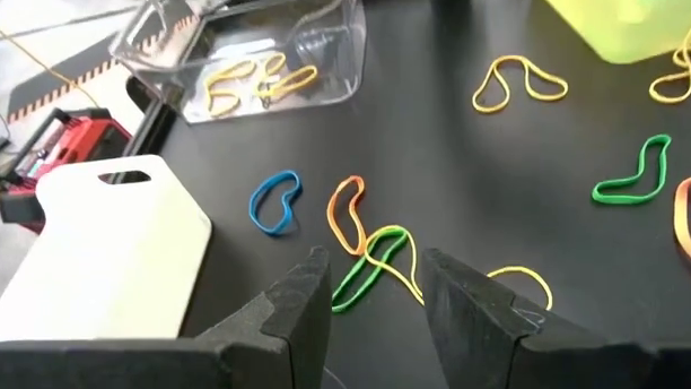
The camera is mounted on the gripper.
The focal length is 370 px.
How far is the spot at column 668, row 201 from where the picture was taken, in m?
Around 0.247 m.
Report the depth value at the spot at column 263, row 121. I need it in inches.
It's 16.3 in away.
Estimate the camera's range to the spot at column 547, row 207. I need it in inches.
That's 10.5 in.
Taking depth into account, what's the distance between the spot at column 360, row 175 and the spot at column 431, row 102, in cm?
Just about 10.5 cm.
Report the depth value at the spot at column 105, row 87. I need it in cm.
Approximately 235.1 cm.
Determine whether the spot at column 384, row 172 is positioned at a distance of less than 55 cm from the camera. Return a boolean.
True
